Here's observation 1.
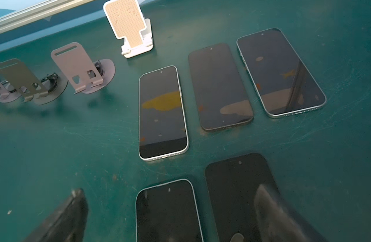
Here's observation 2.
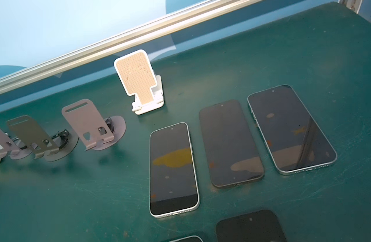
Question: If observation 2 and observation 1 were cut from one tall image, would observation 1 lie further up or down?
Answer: down

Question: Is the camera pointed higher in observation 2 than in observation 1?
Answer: yes

